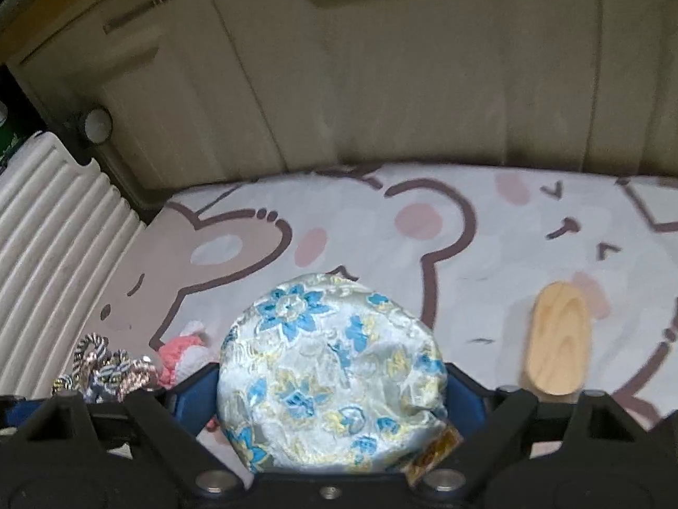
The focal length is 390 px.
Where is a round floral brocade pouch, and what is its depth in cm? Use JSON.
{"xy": [332, 380], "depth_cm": 11.9}
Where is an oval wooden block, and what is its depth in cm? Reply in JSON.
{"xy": [559, 333], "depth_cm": 23.4}
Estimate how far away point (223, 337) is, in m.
0.338
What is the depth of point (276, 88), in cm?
37.3
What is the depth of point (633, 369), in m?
0.218
